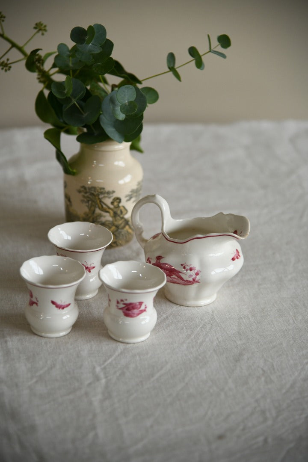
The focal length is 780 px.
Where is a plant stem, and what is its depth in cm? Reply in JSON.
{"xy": [178, 66], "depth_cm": 73.9}
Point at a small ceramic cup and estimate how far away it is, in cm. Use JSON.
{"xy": [131, 299], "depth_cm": 66.2}
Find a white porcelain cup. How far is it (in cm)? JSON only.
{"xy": [52, 294], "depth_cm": 66.3}
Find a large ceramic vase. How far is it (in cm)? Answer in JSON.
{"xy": [104, 188], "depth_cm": 79.8}
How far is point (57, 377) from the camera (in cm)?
64.4
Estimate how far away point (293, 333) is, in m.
0.710
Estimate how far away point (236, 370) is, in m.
0.662
